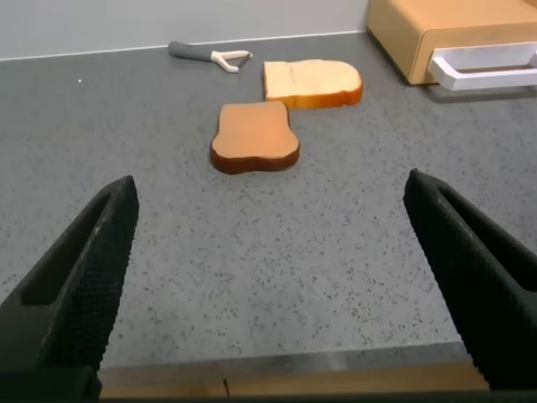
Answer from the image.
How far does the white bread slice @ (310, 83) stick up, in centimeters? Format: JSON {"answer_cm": 2.0}
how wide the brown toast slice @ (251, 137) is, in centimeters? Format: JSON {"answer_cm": 9.2}
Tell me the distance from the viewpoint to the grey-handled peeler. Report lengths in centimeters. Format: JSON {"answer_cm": 60.7}
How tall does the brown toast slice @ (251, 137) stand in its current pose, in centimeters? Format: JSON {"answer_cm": 2.3}
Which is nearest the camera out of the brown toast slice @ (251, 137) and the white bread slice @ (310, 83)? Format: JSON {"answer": "brown toast slice"}
